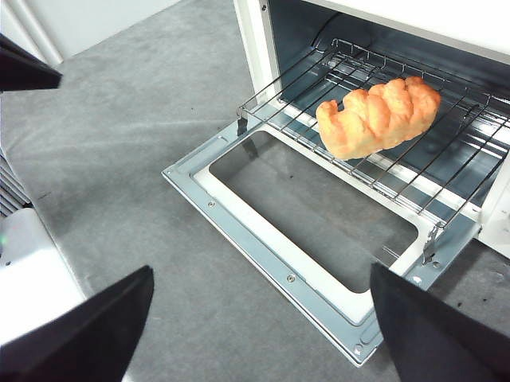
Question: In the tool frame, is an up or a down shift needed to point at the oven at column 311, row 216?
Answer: down

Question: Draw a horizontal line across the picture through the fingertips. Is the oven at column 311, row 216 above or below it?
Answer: above

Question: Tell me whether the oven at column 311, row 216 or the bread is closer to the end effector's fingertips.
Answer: the bread

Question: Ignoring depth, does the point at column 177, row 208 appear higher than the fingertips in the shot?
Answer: yes

